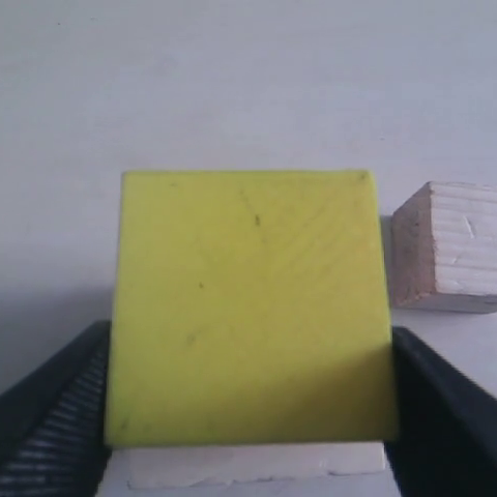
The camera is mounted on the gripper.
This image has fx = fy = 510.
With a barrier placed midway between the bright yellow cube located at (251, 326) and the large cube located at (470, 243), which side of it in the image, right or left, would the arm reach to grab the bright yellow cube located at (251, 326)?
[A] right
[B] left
B
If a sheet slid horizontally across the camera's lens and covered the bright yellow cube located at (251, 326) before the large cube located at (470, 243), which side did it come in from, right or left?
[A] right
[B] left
B
